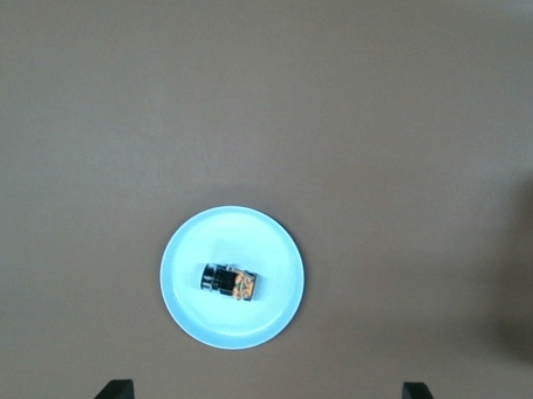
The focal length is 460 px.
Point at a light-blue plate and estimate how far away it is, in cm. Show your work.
Location: (239, 236)
Endpoints: (222, 207), (242, 348)
Size in pixels = sqrt((242 - 222)^2 + (348 - 207)^2) = 142 px
Physical size: about 18.5 cm
Distance from the camera = focal length * physical size / size in pixels = 460 * 18.5 / 142 = 59.9 cm
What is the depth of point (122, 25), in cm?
59.0
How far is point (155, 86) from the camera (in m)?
0.593
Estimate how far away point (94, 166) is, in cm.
60.2
